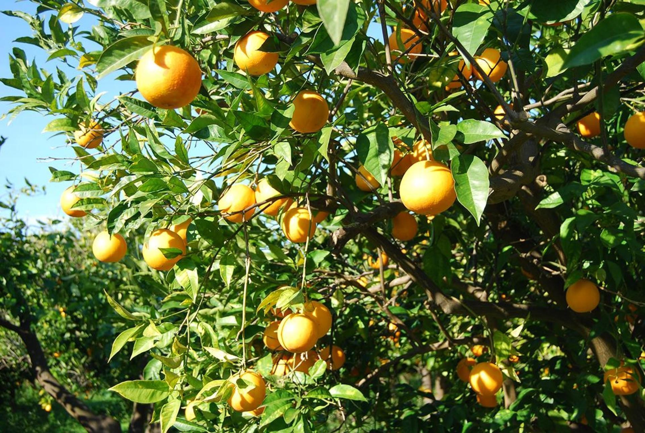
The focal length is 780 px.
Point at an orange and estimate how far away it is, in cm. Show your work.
Location: (168, 77)
Endpoints: (138, 62), (199, 92)
Size in the image = √((199 - 138)² + (92 - 62)²) = 68 px
True size ≈ 7.7 cm
Depth = focal length × true size / size in the image = 780 × 7.7 / 68 = 88.3 cm
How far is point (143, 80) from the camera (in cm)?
89.9
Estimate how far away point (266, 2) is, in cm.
92.5
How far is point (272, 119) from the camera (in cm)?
101.7
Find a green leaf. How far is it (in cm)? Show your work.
Location: (471, 184)
Endpoints: (465, 155), (478, 224)
Size in the image = √((478 - 465)² + (224 - 155)²) = 70 px
True size ≈ 8.2 cm
Depth = focal length × true size / size in the image = 780 × 8.2 / 70 = 91.4 cm
